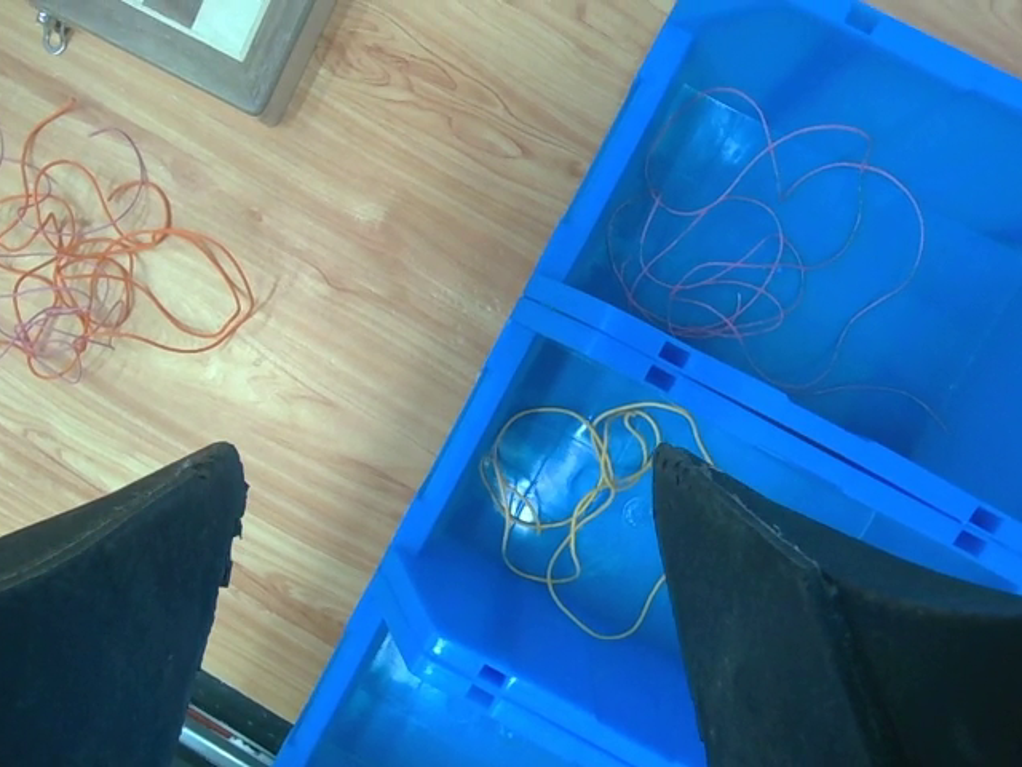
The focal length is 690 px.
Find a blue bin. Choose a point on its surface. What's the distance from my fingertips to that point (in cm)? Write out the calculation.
Where the fingertips would meet: at (439, 463), depth ≈ 14.9 cm
Blue bin: at (998, 352), depth ≈ 34.2 cm
Forward = object depth − fingertip depth = 34.2 − 14.9 = 19.3 cm
Right of the fingertips ≈ 27.4 cm
Down from the fingertips ≈ -3.2 cm
Total distance = √(forward² + right² + down²) = √(19.3² + 27.4² + (-3.2)²) = 33.7 cm
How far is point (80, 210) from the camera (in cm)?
40.4
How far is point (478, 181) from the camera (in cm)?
38.0
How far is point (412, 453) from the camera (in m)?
0.397
